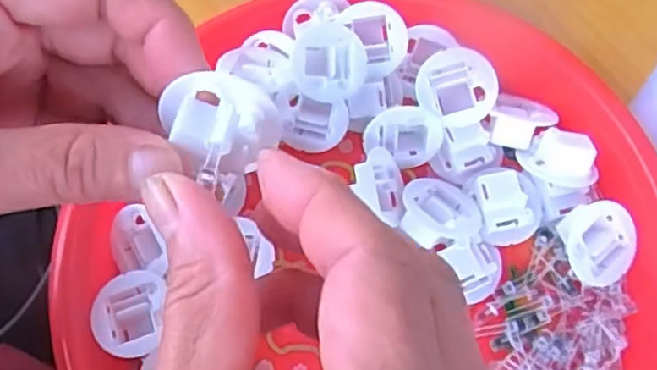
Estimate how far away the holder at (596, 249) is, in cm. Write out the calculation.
Opposite edges: (600, 200), (600, 288)
Physical span ~ 3.5 cm
Span in the image = 288 - 200 = 88 px
Focal length ~ 680 px
Depth = focal length * physical span / span in the image = 680 * 3.5 / 88 = 27.0 cm
